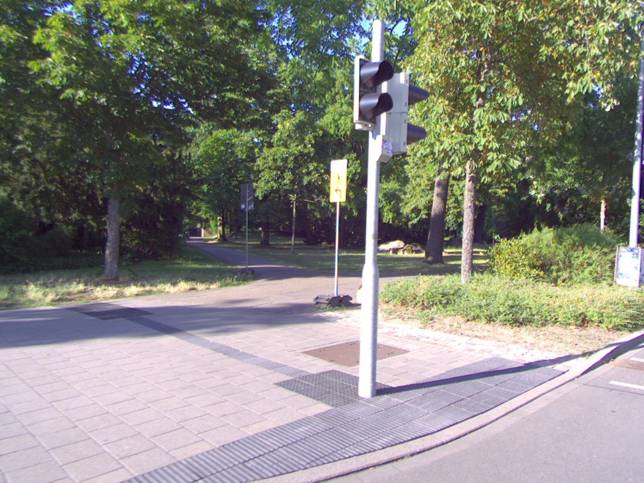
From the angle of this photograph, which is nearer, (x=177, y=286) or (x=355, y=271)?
(x=177, y=286)

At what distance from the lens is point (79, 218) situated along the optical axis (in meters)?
18.5

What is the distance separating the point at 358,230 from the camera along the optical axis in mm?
55094

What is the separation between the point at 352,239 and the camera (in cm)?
5265

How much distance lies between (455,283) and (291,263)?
1275 centimetres

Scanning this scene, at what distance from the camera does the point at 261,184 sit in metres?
33.4

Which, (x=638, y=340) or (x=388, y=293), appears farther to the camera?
(x=388, y=293)

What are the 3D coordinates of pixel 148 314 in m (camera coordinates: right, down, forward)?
(-2.98, 1.21, 8.62)

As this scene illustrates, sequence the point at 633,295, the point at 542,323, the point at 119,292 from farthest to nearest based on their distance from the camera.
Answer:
the point at 119,292
the point at 633,295
the point at 542,323

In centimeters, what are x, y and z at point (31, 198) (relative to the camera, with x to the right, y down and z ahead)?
(-1025, -146, 1783)

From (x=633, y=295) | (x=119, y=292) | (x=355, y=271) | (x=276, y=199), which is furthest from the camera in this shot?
(x=276, y=199)

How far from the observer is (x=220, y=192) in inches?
1614

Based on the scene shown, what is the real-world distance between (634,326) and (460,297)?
2740mm

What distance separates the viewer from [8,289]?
36.8ft

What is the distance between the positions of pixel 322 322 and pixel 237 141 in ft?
104

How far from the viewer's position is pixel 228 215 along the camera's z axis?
66839mm

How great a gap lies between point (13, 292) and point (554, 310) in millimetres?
10863

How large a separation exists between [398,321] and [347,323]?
899mm

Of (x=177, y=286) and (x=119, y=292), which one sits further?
(x=177, y=286)

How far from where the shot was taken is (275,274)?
16.1m

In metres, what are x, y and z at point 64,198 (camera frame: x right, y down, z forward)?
(-9.35, -1.51, 18.29)

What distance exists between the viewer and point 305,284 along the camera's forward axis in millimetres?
13295

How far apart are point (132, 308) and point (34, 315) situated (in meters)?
1.56
